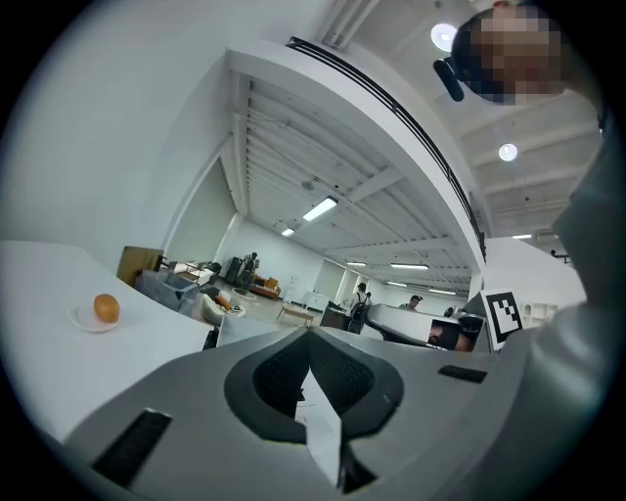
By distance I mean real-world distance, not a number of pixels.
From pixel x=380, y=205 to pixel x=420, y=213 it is 0.69m.
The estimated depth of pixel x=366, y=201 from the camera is 2.47m.
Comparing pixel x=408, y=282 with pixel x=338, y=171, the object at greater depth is pixel x=408, y=282.
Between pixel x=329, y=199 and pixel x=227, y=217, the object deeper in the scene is pixel x=227, y=217.
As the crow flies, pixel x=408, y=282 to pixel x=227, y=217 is 7.57m.
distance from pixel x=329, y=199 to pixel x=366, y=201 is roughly 0.75m
